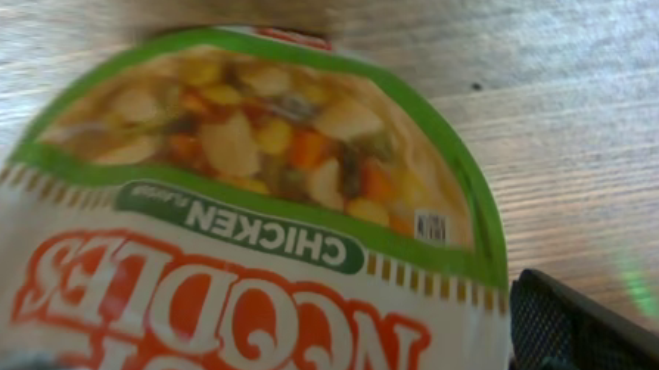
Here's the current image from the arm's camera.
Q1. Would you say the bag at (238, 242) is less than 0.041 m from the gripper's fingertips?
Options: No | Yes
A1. Yes

